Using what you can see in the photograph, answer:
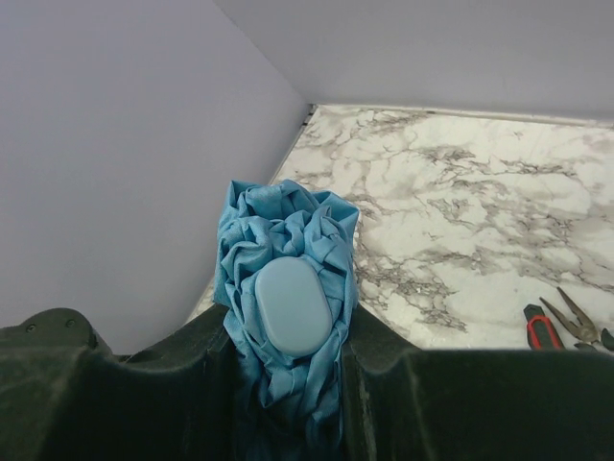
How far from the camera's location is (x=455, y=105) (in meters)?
0.657

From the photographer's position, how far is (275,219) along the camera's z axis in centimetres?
11.0

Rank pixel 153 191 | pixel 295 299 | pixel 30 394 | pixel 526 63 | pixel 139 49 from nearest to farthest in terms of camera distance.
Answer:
pixel 30 394 < pixel 295 299 < pixel 526 63 < pixel 139 49 < pixel 153 191

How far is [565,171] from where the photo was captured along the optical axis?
1.658 ft

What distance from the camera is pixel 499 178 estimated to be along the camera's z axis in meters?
0.559

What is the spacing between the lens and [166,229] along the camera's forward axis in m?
0.825

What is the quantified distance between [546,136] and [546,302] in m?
0.249

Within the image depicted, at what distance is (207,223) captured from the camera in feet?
2.898

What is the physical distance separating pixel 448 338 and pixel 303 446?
1.517ft

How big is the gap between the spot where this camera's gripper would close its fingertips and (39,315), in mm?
238

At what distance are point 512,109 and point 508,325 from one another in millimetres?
339

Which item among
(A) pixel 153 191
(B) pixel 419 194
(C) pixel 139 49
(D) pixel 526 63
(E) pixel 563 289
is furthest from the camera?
(A) pixel 153 191

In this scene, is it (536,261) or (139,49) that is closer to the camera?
(536,261)

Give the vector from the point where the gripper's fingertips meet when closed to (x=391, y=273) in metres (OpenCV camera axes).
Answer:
(0.137, 0.045, 0.450)

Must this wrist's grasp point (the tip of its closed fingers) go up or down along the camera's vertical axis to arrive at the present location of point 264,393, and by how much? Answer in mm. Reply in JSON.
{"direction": "down", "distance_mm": 20}

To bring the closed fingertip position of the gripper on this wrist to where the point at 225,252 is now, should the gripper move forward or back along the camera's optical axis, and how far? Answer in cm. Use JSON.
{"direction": "back", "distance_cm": 4.4}

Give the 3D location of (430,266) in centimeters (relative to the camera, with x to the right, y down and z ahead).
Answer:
(18.1, 5.1, 56.4)

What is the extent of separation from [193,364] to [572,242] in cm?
52.9

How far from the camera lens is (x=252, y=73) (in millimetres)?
853

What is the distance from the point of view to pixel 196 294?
0.918m

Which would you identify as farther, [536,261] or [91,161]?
[91,161]

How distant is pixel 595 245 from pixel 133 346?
0.885 metres

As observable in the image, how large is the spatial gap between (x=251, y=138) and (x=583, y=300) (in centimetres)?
71.7

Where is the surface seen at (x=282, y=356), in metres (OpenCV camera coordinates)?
(-0.007, 0.030, 0.091)

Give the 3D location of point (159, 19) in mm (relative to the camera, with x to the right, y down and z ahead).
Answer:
(-283, -401, 703)

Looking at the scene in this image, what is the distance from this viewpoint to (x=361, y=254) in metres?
0.650

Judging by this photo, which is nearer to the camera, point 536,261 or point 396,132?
point 536,261
